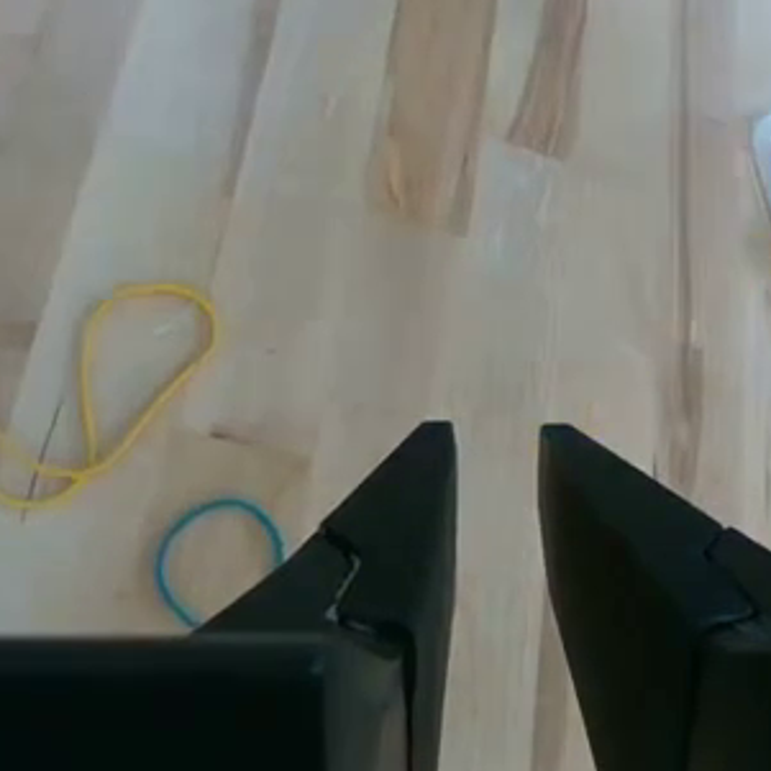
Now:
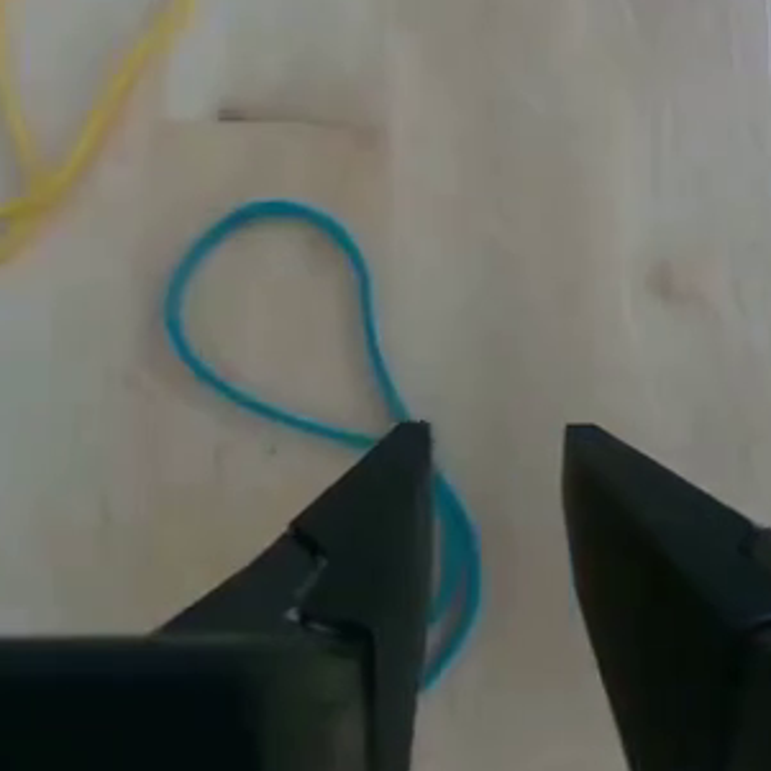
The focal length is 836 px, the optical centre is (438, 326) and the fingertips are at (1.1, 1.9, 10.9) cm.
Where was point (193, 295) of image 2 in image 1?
[174, 549]
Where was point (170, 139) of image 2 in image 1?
[180, 443]
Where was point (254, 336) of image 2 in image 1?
[206, 583]
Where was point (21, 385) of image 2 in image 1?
[52, 588]
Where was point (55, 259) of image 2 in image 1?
[92, 509]
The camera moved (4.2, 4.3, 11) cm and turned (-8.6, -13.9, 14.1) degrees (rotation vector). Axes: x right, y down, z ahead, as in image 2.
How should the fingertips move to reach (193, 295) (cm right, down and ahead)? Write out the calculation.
In image 1: (174, 549)
Lens distortion: small
Corrected for the turn = (174, 549) rotated by (8.6, 13.9, -14.1) degrees = (431, 443)
Disparity in x = 431 − 193 = 238 px
Pixels from centre = 431 − 438 = -7 px
Depth = (focal length × move right − pixels from centre × move ahead) ÷ disparity = (836 × 4.2 − (-7) × 11) ÷ 238 = (3511.2 − (-77)) ÷ 238 = 3588.2 ÷ 238 = 15.1 cm
Right of the camera = (x − centre x) × depth ÷ focal length = (193 − 438) × 15.1 ÷ 836 = -4.4 cm
Down from the camera = (y − centre y) × depth ÷ focal length = (295 − 326) × 15.1 ÷ 836 = -0.6 cm
Offset = (right, down, depth) − fingertips = (-4.4, -0.6, 15.1) − (1.1, 1.9, 10.9) = (-5.5, -2.5, 4.2) cm
Would the fingertips close on that exact spot? no
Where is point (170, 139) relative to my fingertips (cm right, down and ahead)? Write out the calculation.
In image 1: (180, 443)
Lens distortion: small
Corrected for the turn = (180, 443) rotated by (8.6, 13.9, -14.1) degrees = (410, 347)
Disparity in x = 410 − 170 = 240 px
Pixels from centre = 410 − 438 = -28 px
Depth = (focal length × move right − pixels from centre × move ahead) ÷ disparity = (836 × 4.2 − (-28) × 11) ÷ 240 = (3511.2 − (-308)) ÷ 240 = 3819.2 ÷ 240 = 15.9 cm
Right of the camera = (x − centre x) × depth ÷ focal length = (170 − 438) × 15.9 ÷ 836 = -5.1 cm
Down from the camera = (y − centre y) × depth ÷ focal length = (139 − 326) × 15.9 ÷ 836 = -3.6 cm
Offset = (right, down, depth) − fingertips = (-5.1, -3.6, 15.9) − (1.1, 1.9, 10.9) = (-6.2, -5.5, 5.0) cm
Would the fingertips close on that exact spot? no
